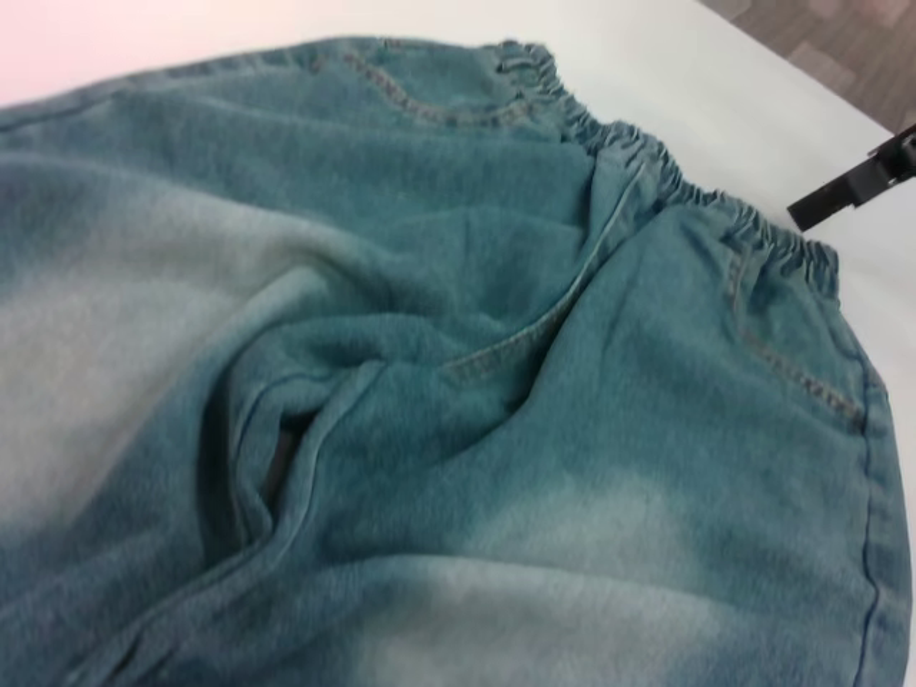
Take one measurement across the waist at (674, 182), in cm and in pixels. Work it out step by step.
True size ≈ 21.7 cm
Endpoints: (497, 59), (835, 295)
Apparent size = √((835 - 497)² + (295 - 59)²) = 412 px
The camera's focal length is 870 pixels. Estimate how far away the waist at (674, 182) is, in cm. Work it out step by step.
Depth = focal length × true size / apparent size = 870 × 21.7 / 412 = 45.8 cm
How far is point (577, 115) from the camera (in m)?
0.480
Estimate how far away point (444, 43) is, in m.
0.476
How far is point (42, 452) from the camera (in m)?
0.251
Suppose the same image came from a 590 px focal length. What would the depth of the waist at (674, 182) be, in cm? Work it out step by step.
Depth = focal length × true size / apparent size = 590 × 21.7 / 412 = 31.1 cm
